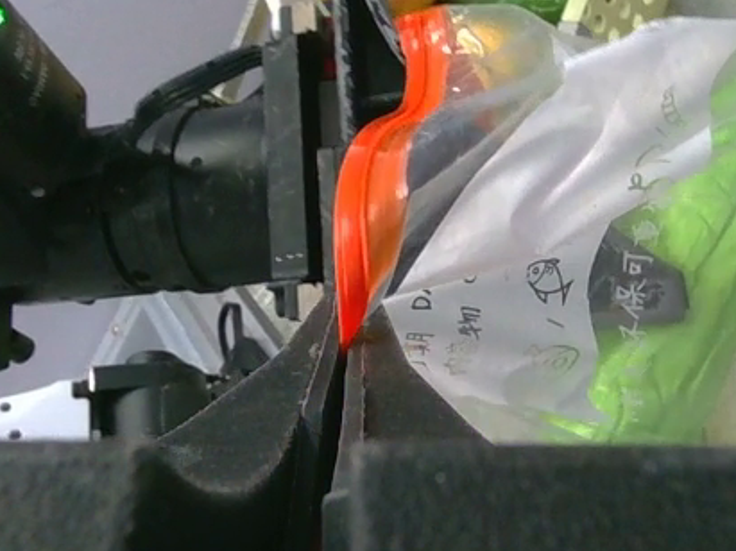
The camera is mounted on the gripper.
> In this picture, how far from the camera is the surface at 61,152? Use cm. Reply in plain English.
The distance between the lens and the surface at 61,152 is 20.7 centimeters.
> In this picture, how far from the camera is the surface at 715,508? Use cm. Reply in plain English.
The distance between the lens and the surface at 715,508 is 3.2 centimeters.
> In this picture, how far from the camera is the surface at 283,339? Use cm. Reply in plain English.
The distance between the lens and the surface at 283,339 is 58.3 centimeters.
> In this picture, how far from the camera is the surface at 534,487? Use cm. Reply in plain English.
The distance between the lens and the surface at 534,487 is 3.3 centimeters.
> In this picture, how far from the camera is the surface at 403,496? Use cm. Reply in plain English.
The distance between the lens and the surface at 403,496 is 3.2 centimeters.
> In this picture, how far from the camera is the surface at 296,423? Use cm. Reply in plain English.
The distance between the lens and the surface at 296,423 is 8.5 centimeters.
